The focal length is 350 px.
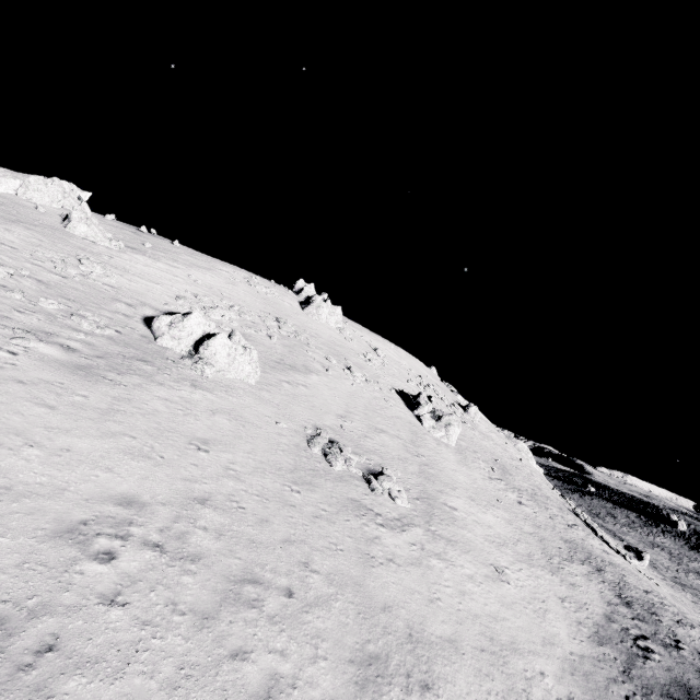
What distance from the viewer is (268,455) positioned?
1698cm

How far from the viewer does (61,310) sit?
61.9 ft

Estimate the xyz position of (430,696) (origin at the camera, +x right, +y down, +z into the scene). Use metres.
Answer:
(2.33, 10.05, 10.16)

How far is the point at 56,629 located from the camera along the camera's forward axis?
23.0 ft

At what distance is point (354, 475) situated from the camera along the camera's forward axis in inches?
781

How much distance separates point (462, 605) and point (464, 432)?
33.4 m

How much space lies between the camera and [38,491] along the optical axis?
31.0ft

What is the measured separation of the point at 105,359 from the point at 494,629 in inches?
835

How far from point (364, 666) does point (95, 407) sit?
42.1 ft

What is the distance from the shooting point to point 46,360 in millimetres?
14625

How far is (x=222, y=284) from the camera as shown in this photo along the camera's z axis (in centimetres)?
3912

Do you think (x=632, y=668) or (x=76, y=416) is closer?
(x=76, y=416)

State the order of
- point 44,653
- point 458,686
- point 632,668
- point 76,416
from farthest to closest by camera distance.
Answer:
point 632,668, point 76,416, point 458,686, point 44,653

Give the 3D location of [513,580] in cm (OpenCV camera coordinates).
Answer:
(893, 1258, 1912)

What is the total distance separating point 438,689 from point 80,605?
10.1m

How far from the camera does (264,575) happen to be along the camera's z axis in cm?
1078

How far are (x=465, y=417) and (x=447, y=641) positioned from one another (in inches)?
1929

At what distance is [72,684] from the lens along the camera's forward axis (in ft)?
21.1

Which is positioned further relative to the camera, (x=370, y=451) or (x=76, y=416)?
(x=370, y=451)

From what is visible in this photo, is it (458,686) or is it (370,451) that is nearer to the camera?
(458,686)

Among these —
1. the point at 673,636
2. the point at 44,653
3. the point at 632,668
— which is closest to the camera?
the point at 44,653

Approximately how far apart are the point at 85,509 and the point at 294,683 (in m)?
7.11

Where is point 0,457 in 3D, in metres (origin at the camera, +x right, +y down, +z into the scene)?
(-9.74, 3.00, 9.76)
